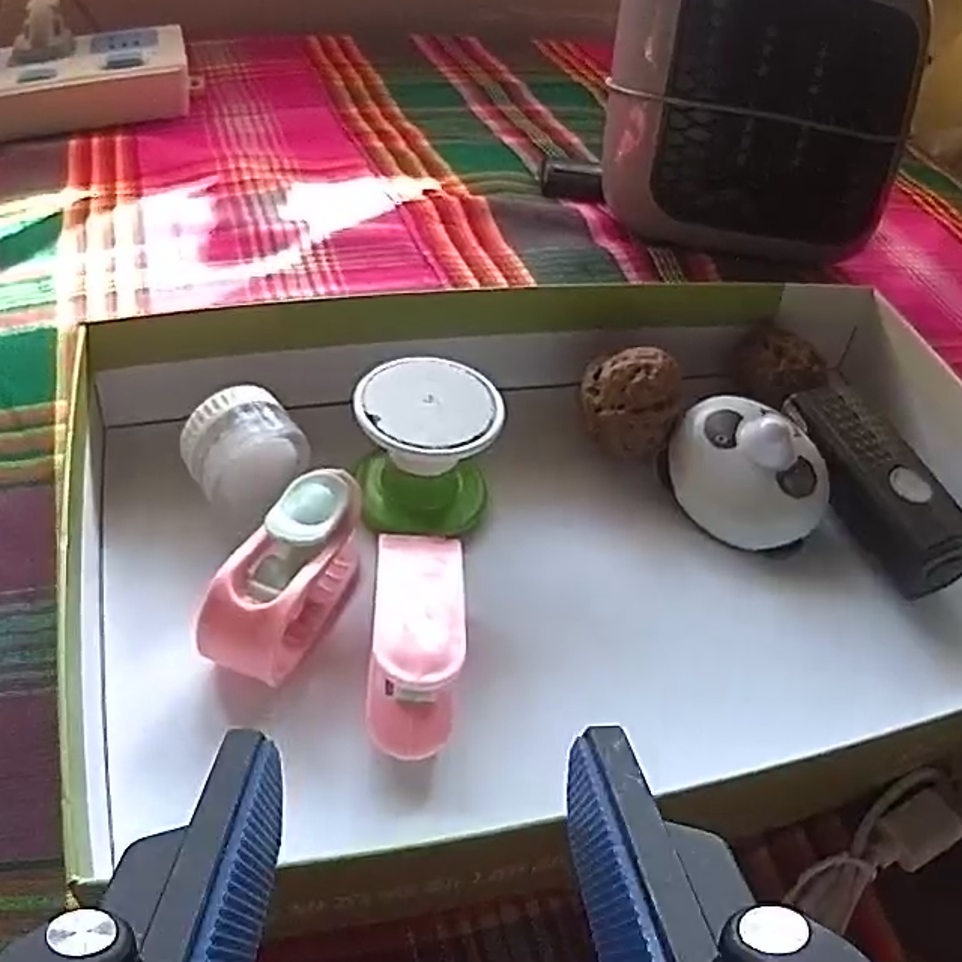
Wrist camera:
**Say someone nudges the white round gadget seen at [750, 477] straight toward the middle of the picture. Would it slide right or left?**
left

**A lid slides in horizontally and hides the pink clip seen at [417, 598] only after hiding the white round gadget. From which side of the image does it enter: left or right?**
right

